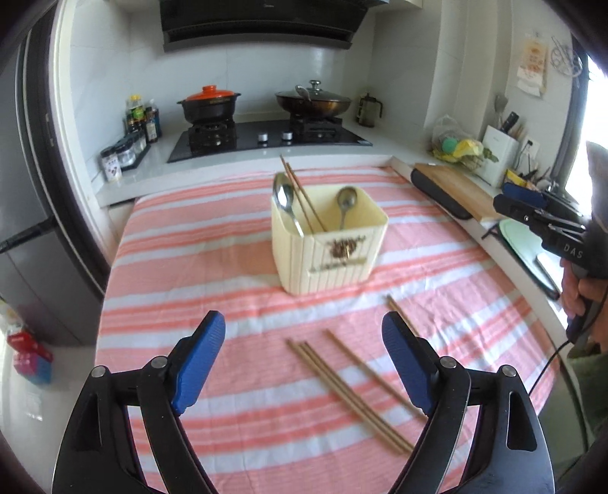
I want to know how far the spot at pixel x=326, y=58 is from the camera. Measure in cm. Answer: 90.2 cm
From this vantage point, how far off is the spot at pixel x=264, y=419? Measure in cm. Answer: 23.0 cm
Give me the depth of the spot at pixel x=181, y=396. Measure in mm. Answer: 61 mm
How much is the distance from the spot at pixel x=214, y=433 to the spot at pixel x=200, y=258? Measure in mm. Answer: 304 mm
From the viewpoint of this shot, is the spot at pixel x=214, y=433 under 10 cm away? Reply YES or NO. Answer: NO
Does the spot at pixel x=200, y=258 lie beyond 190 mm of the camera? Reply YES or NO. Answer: YES
